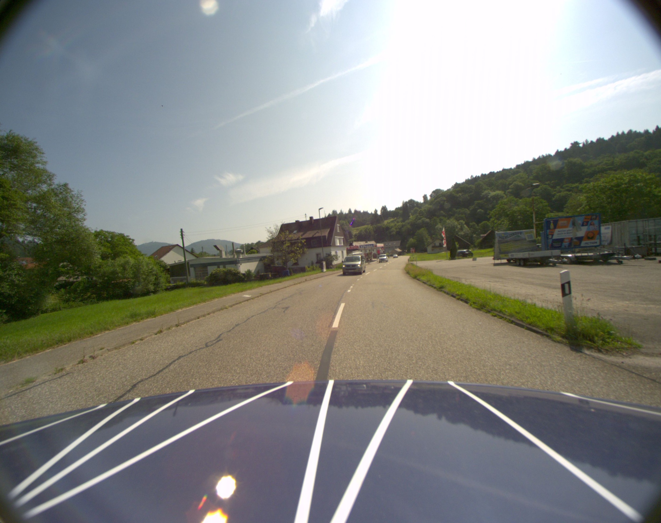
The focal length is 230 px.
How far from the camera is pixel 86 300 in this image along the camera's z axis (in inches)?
1169

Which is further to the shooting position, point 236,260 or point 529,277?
point 236,260

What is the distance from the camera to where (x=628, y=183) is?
4050cm

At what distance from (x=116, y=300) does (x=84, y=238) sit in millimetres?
10550

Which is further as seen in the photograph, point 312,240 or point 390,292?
point 312,240

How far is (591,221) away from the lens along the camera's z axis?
19674 mm

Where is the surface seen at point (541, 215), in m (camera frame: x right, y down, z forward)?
(62.71, -14.35, 69.50)

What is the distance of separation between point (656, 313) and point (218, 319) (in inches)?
452

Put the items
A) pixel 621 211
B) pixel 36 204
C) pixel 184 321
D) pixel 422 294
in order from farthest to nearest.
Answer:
pixel 621 211 → pixel 36 204 → pixel 422 294 → pixel 184 321

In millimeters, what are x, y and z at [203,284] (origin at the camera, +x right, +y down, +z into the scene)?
(-21862, 3481, 39488)

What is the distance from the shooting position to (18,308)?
2181 centimetres

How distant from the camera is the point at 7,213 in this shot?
1485cm

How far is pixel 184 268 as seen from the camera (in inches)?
1895

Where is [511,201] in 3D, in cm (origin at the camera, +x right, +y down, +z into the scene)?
(5634, -1943, 7256)

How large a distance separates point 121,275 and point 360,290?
36.9 metres

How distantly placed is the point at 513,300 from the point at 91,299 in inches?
1701

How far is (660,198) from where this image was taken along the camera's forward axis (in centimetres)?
3776

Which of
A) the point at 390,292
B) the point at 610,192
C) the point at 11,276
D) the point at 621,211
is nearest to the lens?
the point at 390,292

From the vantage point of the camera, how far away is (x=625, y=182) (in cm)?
4004

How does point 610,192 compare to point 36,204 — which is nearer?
point 36,204

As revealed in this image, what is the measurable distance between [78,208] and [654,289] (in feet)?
141

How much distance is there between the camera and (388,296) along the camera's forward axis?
9929 mm

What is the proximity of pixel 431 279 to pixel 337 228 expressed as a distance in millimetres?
34232
